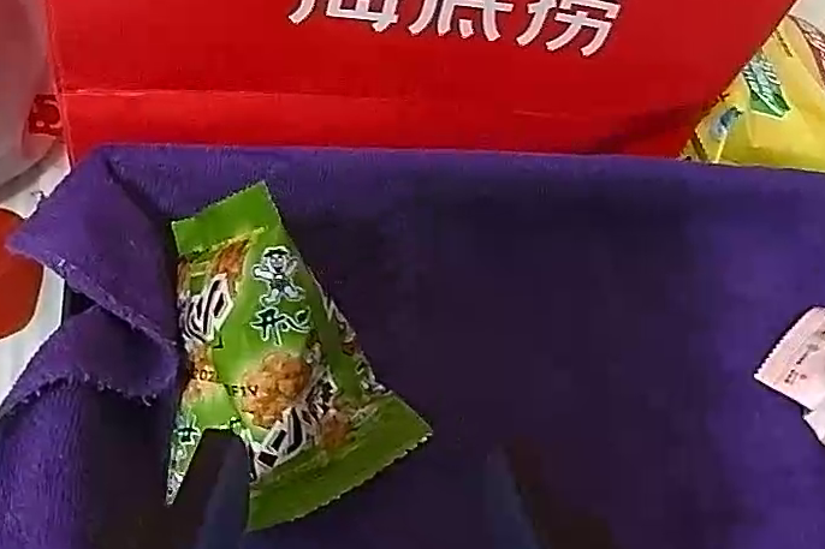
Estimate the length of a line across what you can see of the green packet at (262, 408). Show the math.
Physical span ≈ 6.9 cm
Opposite edges: (177, 280), (325, 502)
Span in pixels = √((325 − 177)² + (502 − 280)²) = 267 px
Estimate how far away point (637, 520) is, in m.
0.204
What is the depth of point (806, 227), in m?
0.273
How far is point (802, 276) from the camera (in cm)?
27.1
